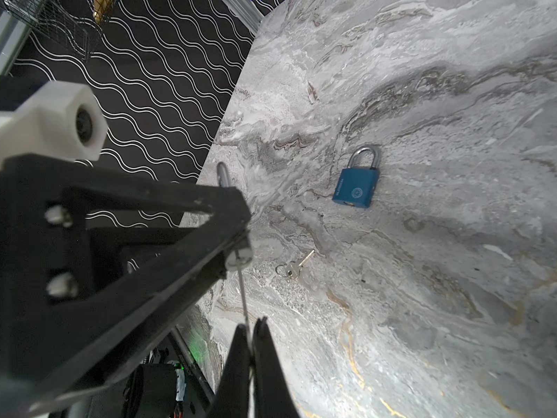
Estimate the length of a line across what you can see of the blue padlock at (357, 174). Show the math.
True span ~ 3.6 cm
Edges: (342, 169), (377, 181)
Apparent span = sqrt((377 - 342)**2 + (181 - 169)**2) = 37 px
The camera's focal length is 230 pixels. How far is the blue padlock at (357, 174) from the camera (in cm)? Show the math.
Distance = focal length * true span / apparent span = 230 * 3.6 / 37 = 22.4 cm
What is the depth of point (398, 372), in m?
0.169
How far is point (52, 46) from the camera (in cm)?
43.8
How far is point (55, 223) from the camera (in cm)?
6.9
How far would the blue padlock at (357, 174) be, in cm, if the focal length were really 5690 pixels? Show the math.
Distance = focal length * true span / apparent span = 5690 * 3.6 / 37 = 553.6 cm
